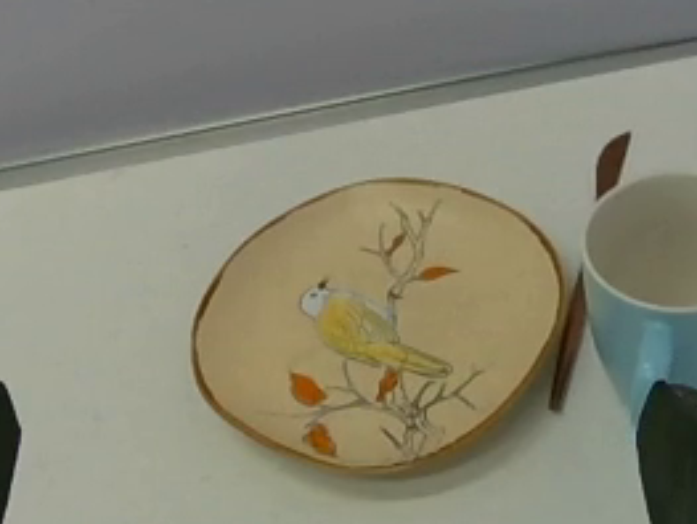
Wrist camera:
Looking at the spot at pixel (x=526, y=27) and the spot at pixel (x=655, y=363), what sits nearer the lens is the spot at pixel (x=655, y=363).
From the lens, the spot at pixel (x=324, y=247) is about 61 centimetres away.
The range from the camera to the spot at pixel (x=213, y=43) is 71 centimetres.
